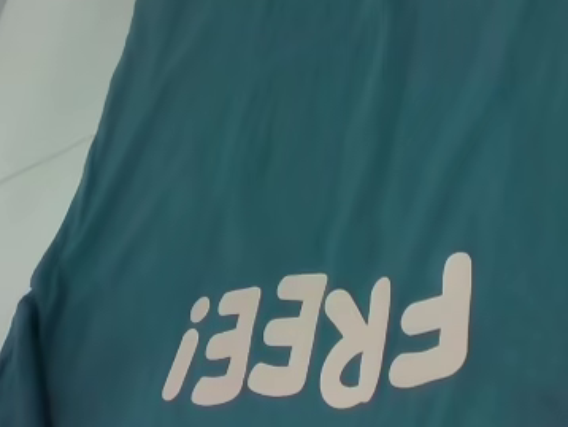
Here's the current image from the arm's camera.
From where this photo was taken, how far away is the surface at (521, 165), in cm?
Close to 34.4cm.
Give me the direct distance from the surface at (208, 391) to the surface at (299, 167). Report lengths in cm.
~10.9cm
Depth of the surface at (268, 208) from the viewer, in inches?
Estimated at 17.7in.
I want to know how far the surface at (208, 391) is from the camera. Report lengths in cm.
42.2cm from the camera.
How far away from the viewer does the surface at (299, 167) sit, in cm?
About 44.5cm from the camera.
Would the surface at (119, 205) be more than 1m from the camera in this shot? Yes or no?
no
